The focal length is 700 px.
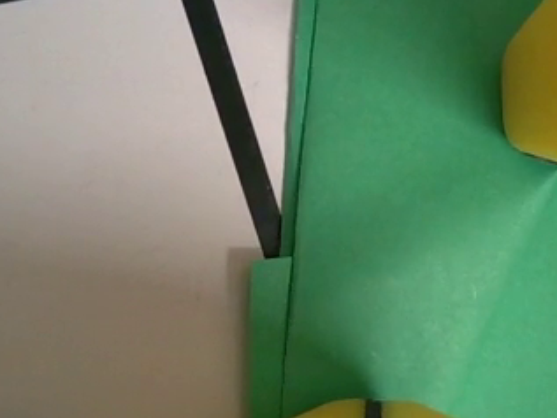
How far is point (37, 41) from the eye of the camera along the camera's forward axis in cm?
7.5

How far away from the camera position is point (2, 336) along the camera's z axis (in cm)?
7.6

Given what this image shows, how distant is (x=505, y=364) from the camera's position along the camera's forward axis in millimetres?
109

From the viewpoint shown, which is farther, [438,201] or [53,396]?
[438,201]

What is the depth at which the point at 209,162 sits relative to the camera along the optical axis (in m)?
0.085

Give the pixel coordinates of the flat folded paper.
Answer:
(454,215)

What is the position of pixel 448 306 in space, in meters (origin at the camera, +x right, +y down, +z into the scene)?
(0.025, 0.015, 0.102)

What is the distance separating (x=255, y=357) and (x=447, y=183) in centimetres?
3.7

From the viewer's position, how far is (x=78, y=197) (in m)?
0.078

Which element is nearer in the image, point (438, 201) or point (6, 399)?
point (6, 399)

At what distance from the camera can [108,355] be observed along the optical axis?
81 mm

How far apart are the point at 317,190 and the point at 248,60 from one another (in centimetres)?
1.9

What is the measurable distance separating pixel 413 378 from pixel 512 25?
5.5 cm

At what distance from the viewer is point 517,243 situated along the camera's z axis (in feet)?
0.352

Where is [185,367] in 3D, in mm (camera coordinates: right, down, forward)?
(-11, 19, 85)

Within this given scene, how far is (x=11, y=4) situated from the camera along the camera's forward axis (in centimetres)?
7.4
